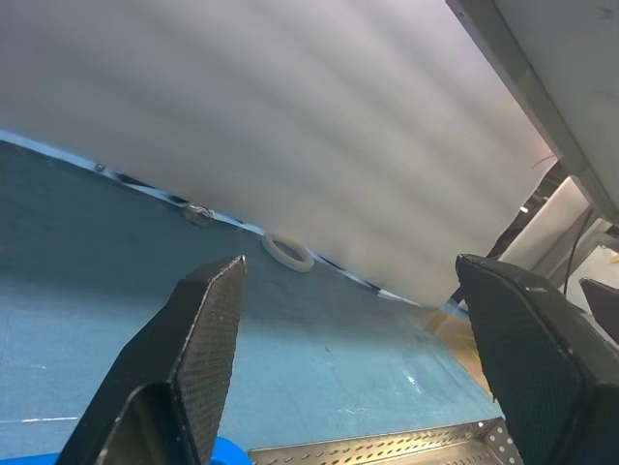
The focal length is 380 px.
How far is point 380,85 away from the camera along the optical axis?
0.579 meters

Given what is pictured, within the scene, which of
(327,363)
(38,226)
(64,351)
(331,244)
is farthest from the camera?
(331,244)

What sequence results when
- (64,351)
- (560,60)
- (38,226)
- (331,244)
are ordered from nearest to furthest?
(64,351)
(38,226)
(560,60)
(331,244)

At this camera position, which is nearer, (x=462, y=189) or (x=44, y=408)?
(x=44, y=408)

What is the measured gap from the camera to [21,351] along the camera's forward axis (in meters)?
0.231

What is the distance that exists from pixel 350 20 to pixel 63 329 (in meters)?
0.484

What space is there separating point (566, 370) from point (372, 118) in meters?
0.589

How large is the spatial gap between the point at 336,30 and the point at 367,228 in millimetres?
354

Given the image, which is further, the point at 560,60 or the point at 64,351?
the point at 560,60

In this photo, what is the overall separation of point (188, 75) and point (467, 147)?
51.3 centimetres

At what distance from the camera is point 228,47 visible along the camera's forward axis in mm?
469

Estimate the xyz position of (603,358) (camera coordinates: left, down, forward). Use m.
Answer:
(-0.048, 0.020, 0.060)

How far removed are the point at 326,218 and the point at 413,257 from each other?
25.0cm

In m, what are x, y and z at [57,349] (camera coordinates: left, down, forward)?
(0.164, 0.075, 0.246)

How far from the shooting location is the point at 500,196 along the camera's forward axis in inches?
32.20

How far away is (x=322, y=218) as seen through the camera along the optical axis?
67.9cm

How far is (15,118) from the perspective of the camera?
40.9 cm

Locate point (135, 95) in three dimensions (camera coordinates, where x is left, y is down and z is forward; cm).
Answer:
(20.6, -16.7, 45.2)

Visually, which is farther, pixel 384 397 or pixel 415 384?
pixel 415 384

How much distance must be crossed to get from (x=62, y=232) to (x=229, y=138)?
0.837 feet

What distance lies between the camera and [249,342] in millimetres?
374

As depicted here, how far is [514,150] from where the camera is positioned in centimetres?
75.5

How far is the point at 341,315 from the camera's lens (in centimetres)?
57.0
